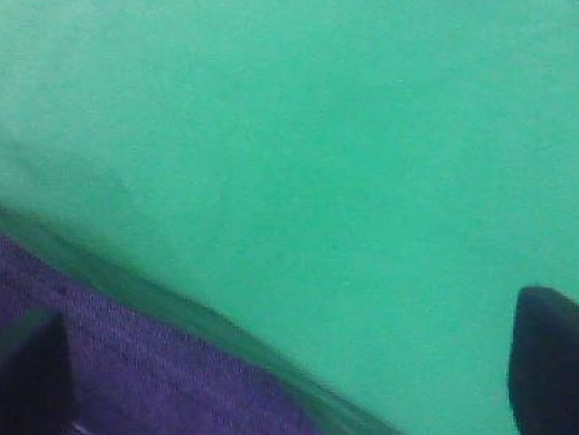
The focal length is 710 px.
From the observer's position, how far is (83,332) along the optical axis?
3.318 feet

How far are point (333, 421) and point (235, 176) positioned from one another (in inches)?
5.08

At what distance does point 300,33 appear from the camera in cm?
37.1

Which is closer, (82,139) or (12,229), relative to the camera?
(82,139)

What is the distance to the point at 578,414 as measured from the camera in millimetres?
100

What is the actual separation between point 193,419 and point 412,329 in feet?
2.348

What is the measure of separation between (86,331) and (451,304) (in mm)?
774

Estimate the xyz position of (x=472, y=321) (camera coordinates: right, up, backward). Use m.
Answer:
(0.084, -0.047, -0.334)

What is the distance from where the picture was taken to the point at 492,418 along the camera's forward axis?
323mm

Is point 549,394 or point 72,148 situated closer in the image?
point 549,394

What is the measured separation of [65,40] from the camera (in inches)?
14.40

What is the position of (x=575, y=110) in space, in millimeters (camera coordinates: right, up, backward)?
(145, 54, -365)

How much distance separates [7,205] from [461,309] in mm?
230

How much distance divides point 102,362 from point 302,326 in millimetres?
737

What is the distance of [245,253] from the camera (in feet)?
1.113

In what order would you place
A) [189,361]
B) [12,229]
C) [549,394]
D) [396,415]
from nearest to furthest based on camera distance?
1. [549,394]
2. [396,415]
3. [12,229]
4. [189,361]

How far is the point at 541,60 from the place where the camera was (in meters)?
0.372

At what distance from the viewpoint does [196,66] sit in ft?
1.195

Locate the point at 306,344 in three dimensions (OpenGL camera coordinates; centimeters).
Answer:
(0.8, -5.7, -32.9)

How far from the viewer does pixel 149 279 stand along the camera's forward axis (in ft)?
1.126

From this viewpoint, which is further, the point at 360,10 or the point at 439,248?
the point at 360,10

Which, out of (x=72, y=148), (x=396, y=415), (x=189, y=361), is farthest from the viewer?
(x=189, y=361)

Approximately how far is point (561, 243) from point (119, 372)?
775mm
